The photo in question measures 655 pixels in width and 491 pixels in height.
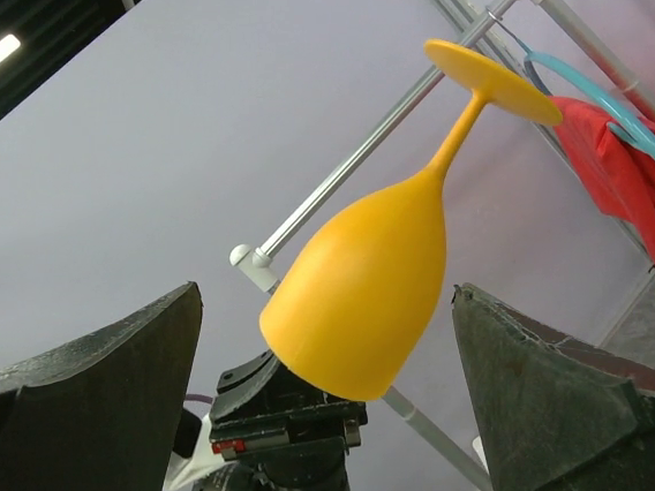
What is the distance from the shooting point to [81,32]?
2.646 meters

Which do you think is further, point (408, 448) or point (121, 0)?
point (121, 0)

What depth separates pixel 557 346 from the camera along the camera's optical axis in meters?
0.091

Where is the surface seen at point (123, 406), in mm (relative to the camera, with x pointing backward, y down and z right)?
(-93, 33, -42)

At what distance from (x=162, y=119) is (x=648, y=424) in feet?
2.393

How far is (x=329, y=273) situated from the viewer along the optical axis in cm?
21.3

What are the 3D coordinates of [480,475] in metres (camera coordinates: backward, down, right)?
(-0.588, 0.304, 0.202)

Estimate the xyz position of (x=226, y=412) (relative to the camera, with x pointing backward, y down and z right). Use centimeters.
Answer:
(-28.0, 10.4, -6.3)

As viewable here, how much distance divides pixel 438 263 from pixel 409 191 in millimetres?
38

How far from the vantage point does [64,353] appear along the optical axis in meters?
0.090

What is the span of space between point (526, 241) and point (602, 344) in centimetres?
22.2

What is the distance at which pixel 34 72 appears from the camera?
2564 millimetres

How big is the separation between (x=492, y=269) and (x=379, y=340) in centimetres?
65.1

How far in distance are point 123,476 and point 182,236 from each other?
63.6cm

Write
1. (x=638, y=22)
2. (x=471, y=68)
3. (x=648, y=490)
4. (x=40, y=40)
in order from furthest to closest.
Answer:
(x=40, y=40) → (x=638, y=22) → (x=471, y=68) → (x=648, y=490)

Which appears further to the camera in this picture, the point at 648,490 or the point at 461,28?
the point at 461,28

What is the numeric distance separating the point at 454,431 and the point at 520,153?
0.513 m

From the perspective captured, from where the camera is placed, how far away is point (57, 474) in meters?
0.071

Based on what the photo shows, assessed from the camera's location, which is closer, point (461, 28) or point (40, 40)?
point (461, 28)

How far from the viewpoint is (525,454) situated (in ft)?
0.310

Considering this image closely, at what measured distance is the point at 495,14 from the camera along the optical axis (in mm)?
522

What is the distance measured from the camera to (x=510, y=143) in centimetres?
81.0

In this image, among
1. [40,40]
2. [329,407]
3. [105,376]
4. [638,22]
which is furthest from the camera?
[40,40]
